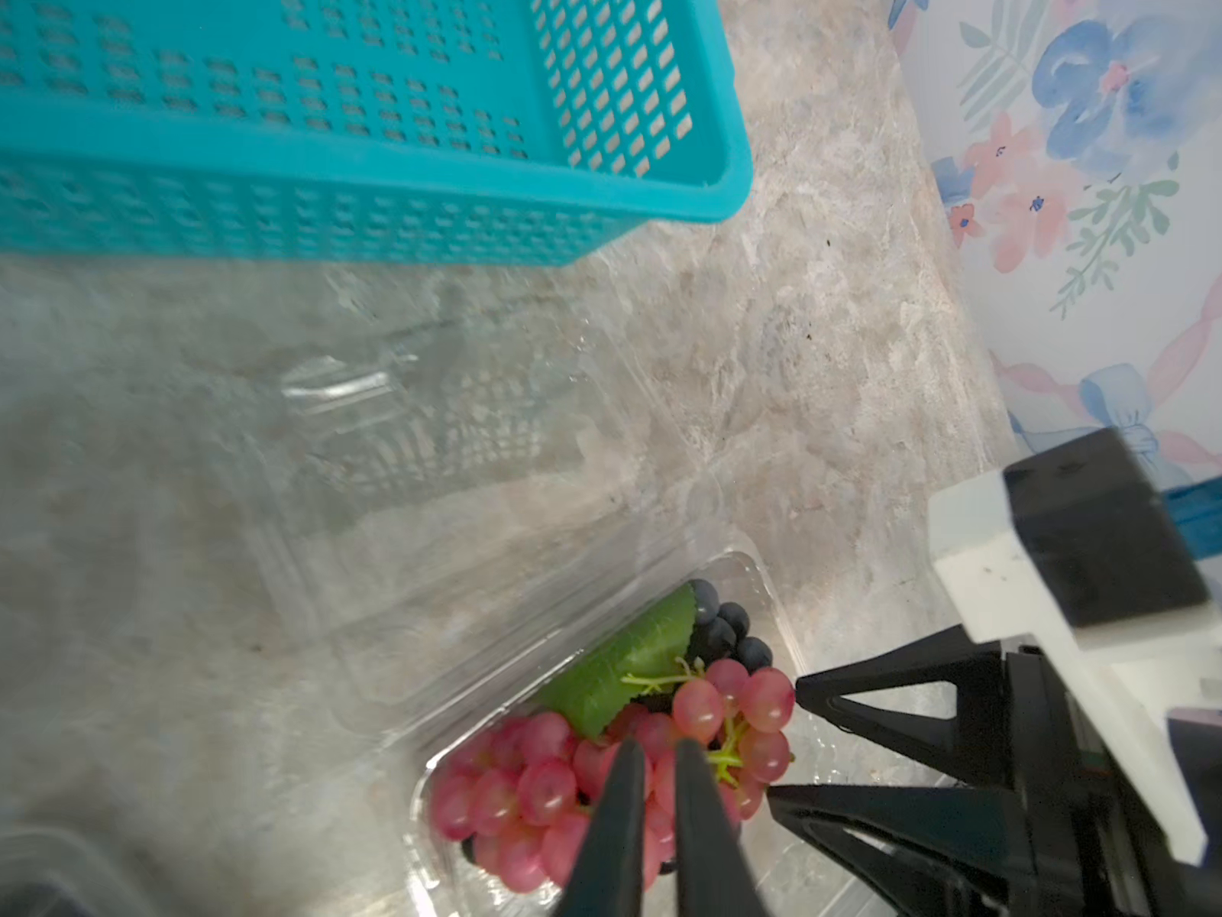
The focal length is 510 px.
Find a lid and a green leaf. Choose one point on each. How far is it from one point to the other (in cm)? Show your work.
Lid: pixel (460, 463), depth ≈ 23.2 cm
Green leaf: pixel (588, 695), depth ≈ 18.0 cm
Offset across the image ≈ 10.1 cm
Depth offset = 23.2 - 18.0 = 5.2 cm
Distance = sqrt(offset across the image^2 + depth offset^2) = sqrt(10.1^2 + 5.2^2) = 11.4 cm
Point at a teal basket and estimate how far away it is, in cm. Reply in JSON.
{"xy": [455, 131], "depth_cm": 25.4}
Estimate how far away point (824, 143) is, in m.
0.43
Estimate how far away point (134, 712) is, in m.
0.17
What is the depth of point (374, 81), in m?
0.24
